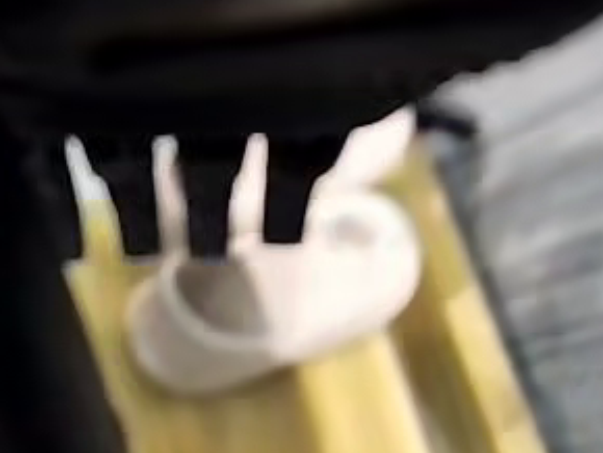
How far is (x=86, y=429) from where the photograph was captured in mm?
63

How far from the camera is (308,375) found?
1.433 feet

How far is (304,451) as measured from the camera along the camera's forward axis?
17.16 inches

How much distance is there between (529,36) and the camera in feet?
0.188

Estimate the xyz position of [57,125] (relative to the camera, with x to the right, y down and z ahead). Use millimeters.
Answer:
(-25, -10, 61)

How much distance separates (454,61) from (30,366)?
0.048m

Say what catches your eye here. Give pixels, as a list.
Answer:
- pinkish slipper (277, 294)

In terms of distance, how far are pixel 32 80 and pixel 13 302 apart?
0.066 ft

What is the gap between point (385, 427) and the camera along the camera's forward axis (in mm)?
405

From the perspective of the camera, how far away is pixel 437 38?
0.181ft

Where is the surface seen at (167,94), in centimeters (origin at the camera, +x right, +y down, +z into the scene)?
(-1.3, -1.2, 5.8)

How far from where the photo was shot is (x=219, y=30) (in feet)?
0.161

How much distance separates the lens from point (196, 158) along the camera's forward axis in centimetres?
11.7
